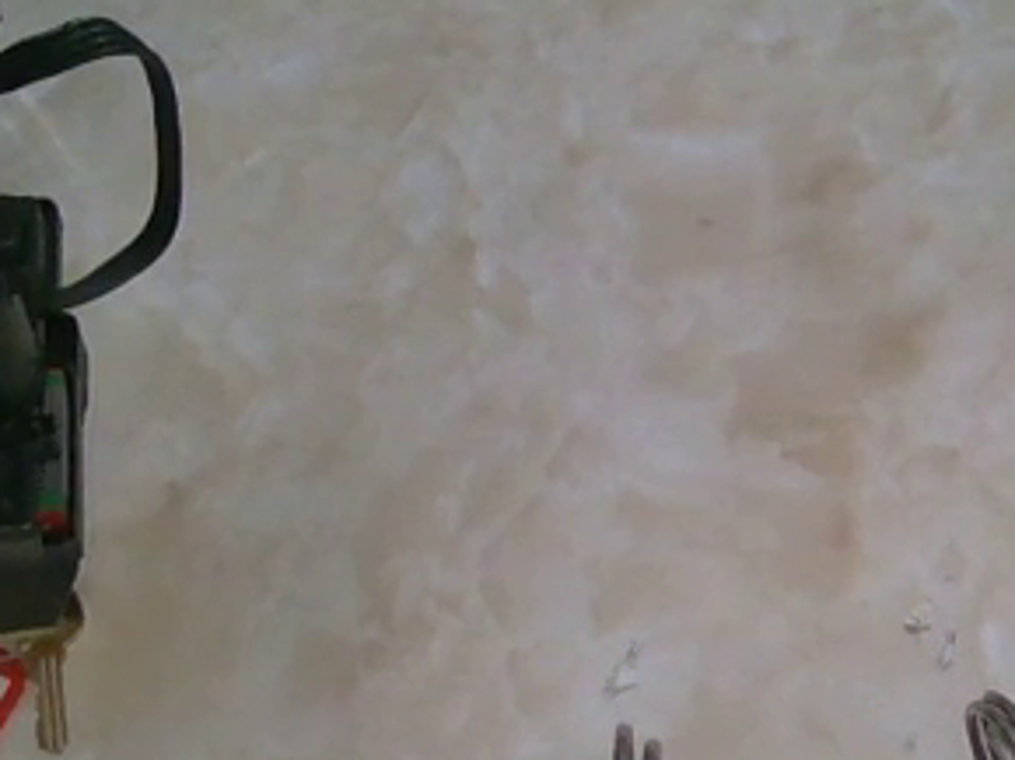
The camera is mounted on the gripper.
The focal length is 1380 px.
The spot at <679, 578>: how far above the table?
Its height is 0.0cm.
